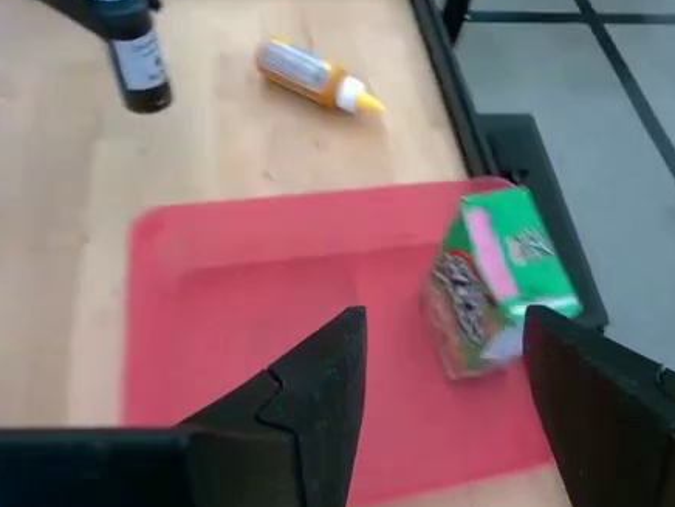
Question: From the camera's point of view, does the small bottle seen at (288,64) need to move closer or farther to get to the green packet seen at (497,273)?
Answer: closer

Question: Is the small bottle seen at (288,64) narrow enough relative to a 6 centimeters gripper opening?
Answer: yes

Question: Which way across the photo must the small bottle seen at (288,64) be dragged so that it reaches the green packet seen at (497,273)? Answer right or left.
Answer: right

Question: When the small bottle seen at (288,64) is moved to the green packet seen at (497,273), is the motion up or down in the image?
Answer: down

